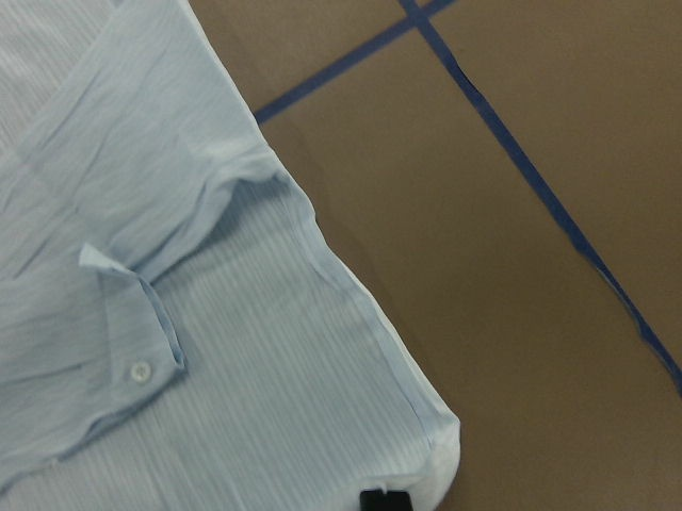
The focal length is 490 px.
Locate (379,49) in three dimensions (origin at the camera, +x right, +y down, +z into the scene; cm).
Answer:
(2.6, -14.4, 34.7)

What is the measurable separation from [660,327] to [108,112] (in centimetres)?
38.8

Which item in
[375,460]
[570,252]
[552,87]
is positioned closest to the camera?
[375,460]

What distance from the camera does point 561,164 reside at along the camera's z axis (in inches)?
12.98

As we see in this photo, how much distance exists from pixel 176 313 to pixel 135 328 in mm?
27

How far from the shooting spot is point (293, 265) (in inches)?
12.42

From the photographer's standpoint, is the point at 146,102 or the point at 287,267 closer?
the point at 287,267

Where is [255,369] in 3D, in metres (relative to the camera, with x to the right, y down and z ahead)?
(-0.055, 0.073, 0.309)

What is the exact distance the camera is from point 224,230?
1.057 feet

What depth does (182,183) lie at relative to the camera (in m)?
0.327

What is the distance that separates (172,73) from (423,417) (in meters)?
0.282

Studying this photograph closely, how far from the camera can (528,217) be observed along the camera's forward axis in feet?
1.065

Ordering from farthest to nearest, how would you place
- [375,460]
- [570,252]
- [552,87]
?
1. [552,87]
2. [570,252]
3. [375,460]

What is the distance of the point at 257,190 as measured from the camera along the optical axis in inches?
12.68

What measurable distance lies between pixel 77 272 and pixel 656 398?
37.4 cm

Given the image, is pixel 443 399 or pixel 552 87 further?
pixel 552 87

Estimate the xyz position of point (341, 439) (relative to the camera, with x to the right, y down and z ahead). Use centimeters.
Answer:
(-0.1, 11.1, 29.5)

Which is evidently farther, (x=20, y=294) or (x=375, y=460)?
(x=20, y=294)

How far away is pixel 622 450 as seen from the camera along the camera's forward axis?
0.296 meters

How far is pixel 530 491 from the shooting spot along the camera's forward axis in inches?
11.62

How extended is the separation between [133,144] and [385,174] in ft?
0.564

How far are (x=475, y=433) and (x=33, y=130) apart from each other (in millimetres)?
359

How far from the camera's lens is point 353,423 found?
0.296 metres
